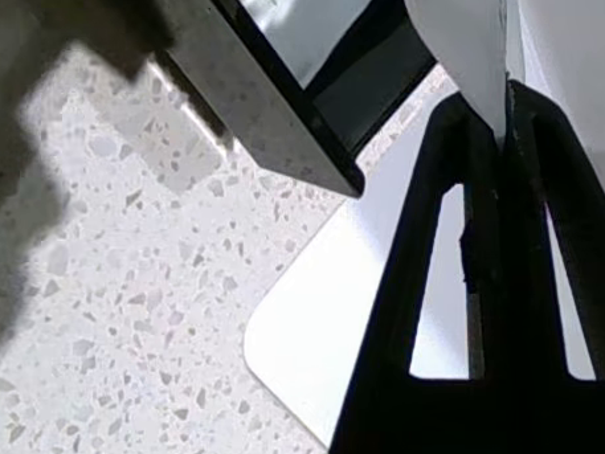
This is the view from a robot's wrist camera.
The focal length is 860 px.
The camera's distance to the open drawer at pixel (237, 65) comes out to 7 inches.
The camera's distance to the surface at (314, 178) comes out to 8 inches.
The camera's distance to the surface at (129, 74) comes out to 9 inches.
